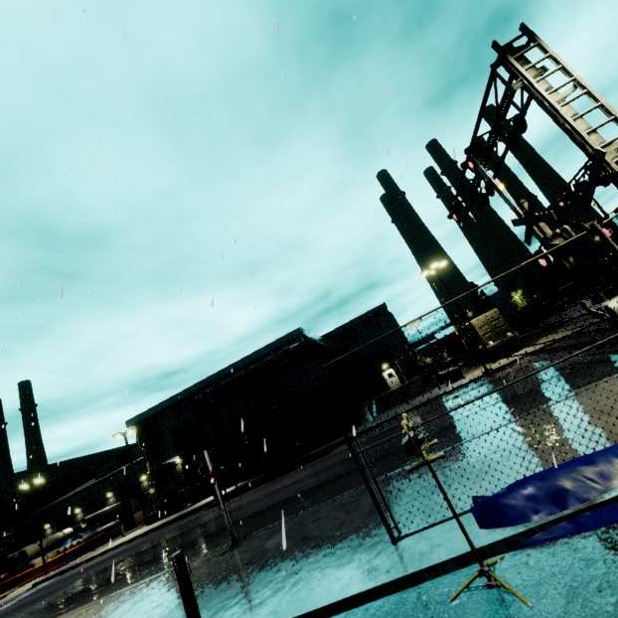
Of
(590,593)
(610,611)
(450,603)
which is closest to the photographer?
(610,611)

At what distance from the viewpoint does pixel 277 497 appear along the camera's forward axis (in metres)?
15.4

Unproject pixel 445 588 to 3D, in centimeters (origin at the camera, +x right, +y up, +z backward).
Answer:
(162, -333, -372)

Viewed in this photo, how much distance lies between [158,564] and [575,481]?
52.2 feet

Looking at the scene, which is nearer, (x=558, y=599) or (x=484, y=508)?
(x=558, y=599)

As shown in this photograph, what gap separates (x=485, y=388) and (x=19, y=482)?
228 ft

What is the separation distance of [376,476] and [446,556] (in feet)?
23.1

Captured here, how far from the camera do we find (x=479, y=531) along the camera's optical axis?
14.0 feet

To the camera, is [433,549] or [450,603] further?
[433,549]

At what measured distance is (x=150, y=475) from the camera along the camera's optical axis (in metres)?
33.0

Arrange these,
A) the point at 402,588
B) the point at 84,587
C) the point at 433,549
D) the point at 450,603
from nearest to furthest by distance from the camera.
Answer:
the point at 450,603
the point at 402,588
the point at 433,549
the point at 84,587

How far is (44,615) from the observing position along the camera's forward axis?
46.6 feet

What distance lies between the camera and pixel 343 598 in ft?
13.8

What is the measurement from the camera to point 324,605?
4.27 metres

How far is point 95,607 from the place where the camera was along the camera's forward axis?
32.9 ft

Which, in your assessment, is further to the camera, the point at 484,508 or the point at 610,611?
the point at 484,508

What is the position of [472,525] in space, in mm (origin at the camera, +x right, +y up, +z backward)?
(2331, -3095, -4477)

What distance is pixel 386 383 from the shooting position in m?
41.8

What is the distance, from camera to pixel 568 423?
642cm

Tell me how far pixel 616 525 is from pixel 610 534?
6.7 inches

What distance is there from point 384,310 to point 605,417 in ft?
178

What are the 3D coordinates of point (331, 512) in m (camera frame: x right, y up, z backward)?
(0.58, -5.27, -8.13)

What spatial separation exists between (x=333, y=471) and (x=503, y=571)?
12.6 meters
